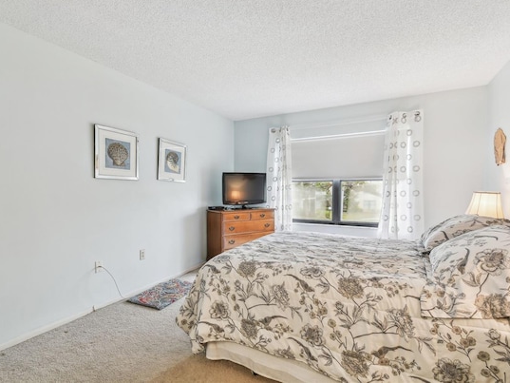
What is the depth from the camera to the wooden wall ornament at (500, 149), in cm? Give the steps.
Edge pixels: (500, 128), (499, 166)
Real span across the view ≈ 39.1 cm
Apparent span = sqrt((500 - 499)^2 + (166 - 128)^2) = 38 px
Focal length ≈ 270 px
Depth = focal length * real span / apparent span = 270 * 39.1 / 38 = 277.8 cm
